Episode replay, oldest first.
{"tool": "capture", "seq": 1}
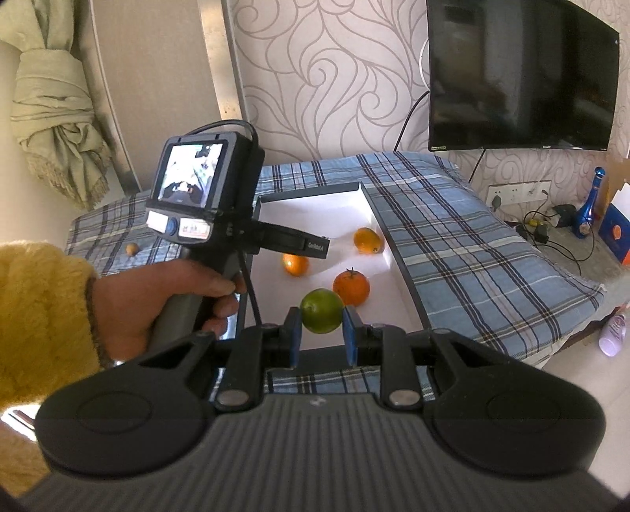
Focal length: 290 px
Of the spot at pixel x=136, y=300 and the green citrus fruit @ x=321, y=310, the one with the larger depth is the spot at pixel x=136, y=300.
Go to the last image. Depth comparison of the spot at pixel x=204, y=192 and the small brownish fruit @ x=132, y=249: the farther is the small brownish fruit @ x=132, y=249.
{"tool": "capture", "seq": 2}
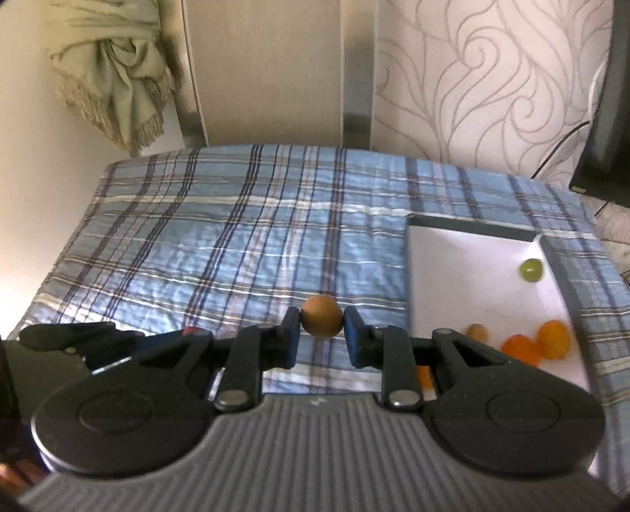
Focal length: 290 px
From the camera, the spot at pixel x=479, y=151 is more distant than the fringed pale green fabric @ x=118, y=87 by 16.1cm.
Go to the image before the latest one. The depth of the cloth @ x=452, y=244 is 38.2cm.
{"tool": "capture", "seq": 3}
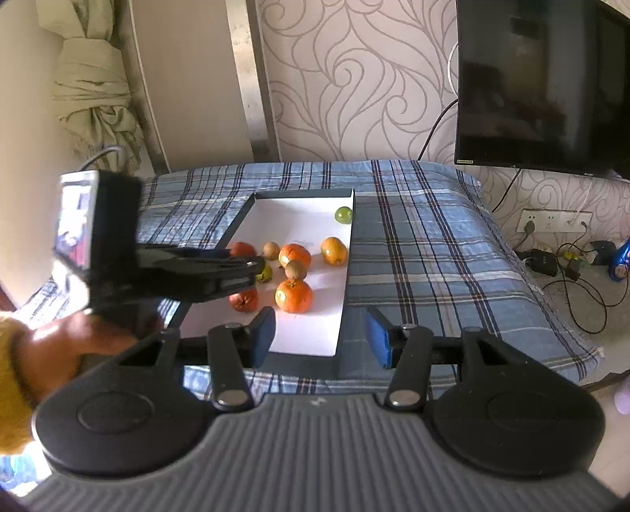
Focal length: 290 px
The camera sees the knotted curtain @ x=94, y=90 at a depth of 49.6cm.
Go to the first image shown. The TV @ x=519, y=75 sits 56.5cm from the camera.
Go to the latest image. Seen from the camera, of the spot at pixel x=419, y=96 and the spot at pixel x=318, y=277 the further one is the spot at pixel x=419, y=96.
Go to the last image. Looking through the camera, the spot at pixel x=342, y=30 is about 54.8cm away.
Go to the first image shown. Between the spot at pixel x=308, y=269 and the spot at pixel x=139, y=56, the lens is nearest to the spot at pixel x=308, y=269.
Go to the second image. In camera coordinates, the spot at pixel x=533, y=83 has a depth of 39.7cm.
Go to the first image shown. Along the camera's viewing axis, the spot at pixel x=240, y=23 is 52.6cm out.
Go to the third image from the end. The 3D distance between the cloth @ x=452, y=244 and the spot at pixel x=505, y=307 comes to 12.7cm.
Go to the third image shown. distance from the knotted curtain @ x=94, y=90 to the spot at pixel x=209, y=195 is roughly 44.5cm
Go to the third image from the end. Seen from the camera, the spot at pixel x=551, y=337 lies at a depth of 23.2cm.
